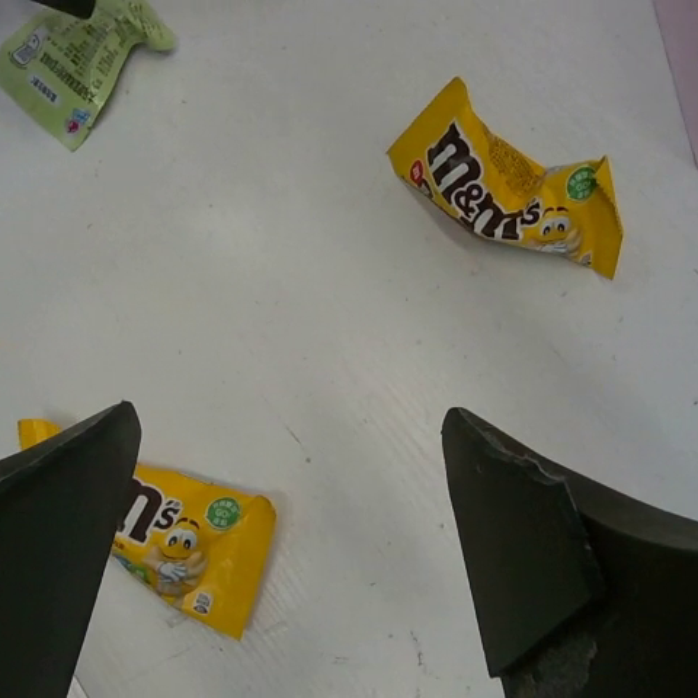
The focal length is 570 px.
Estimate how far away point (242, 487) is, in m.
0.290
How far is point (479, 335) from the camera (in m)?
0.296
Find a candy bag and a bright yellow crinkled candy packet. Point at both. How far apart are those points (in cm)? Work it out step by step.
Candy bag: at (58, 66), depth ≈ 33.8 cm
Bright yellow crinkled candy packet: at (498, 192), depth ≈ 28.9 cm
Gap in the image plane ≈ 26.3 cm
Depth gap = 33.8 - 28.9 = 4.9 cm
Distance = sqrt(gap in the image plane^2 + depth gap^2) = sqrt(26.3^2 + 4.9^2) = 26.8 cm
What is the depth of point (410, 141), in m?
0.301
